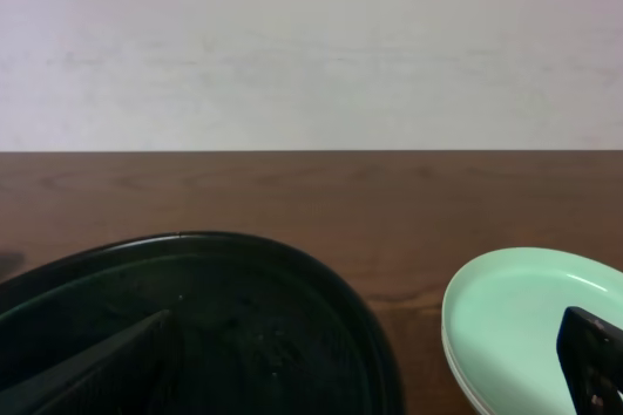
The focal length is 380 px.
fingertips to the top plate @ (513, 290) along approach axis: 180 mm
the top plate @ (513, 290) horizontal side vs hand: Right
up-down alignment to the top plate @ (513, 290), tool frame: 122 mm down
